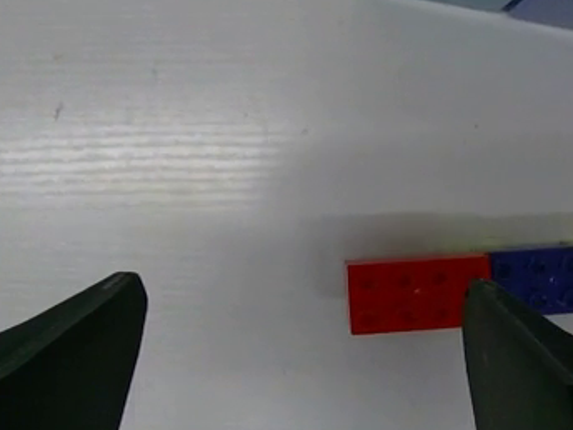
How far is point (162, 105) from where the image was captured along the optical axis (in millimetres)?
319

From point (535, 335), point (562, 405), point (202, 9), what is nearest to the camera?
point (562, 405)

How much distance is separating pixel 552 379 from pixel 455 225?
0.794 feet

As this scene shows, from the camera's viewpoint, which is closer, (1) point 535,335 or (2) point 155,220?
(1) point 535,335

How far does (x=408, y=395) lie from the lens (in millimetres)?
327

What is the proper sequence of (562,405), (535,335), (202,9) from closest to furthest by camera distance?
(562,405) → (535,335) → (202,9)

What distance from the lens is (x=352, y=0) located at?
0.316 metres

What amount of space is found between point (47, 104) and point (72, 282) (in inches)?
3.42

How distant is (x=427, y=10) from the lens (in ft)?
1.042

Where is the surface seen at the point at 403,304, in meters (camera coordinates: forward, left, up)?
(0.286, -0.052, -0.039)

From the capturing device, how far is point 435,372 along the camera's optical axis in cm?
32.6

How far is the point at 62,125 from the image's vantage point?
320 mm

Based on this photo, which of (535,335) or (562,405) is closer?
(562,405)

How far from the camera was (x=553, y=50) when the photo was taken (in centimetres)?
31.7

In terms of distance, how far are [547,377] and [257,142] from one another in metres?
0.245

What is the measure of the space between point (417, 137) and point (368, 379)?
0.403ft

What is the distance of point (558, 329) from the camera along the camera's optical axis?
0.349 ft

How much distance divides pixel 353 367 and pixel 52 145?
0.600 feet

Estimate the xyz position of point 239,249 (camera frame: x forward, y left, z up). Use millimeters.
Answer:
(323, 23, -17)

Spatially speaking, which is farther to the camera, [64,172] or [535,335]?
[64,172]

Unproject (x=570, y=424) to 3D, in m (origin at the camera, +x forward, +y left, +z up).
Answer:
(0.078, -0.035, -0.026)

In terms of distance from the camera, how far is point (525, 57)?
0.317 metres

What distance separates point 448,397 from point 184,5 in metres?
0.233
